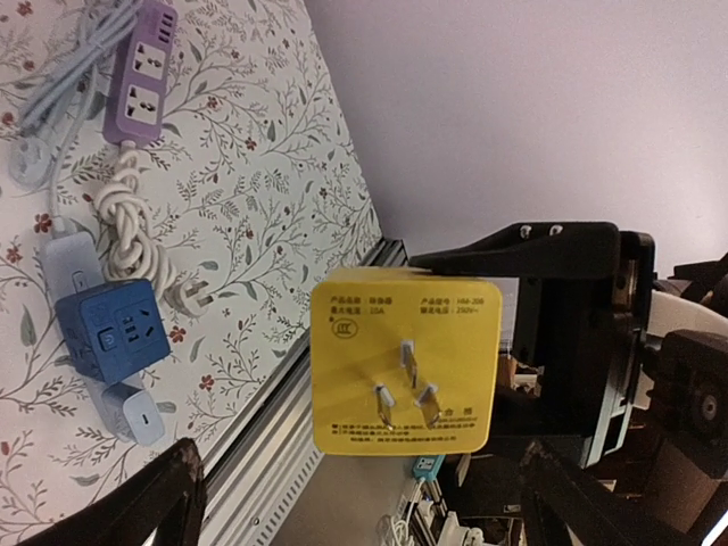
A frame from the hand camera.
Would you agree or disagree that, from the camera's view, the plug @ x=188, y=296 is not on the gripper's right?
Agree.
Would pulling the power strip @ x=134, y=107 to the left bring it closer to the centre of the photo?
No.
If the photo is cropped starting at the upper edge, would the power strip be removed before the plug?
Yes.
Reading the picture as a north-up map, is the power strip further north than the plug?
Yes.
